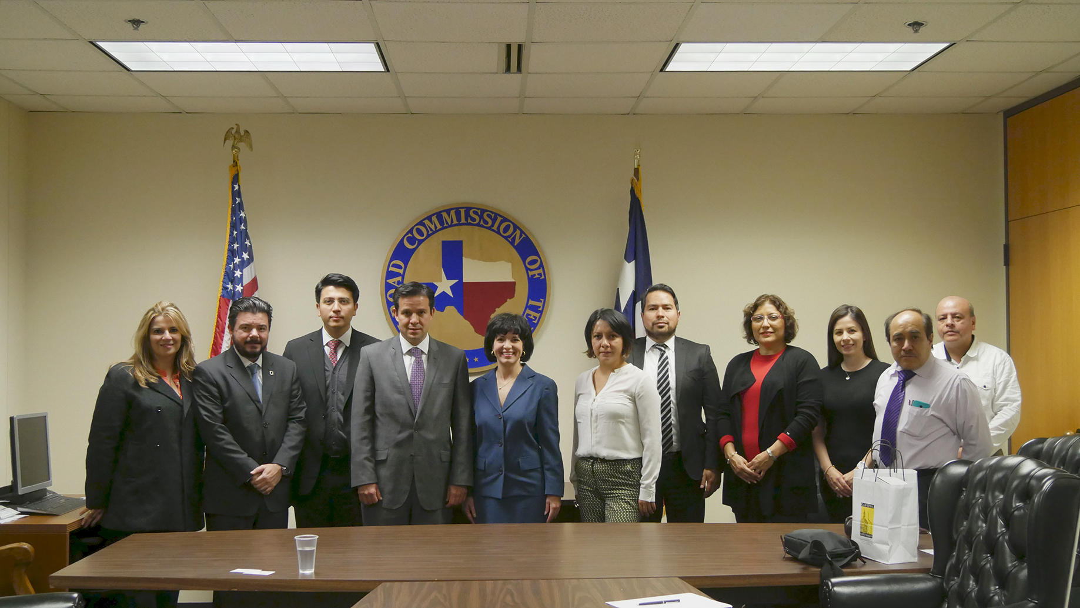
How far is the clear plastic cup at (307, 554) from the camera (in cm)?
224.8
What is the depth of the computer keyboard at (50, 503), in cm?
341.4
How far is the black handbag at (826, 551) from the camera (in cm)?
237.9
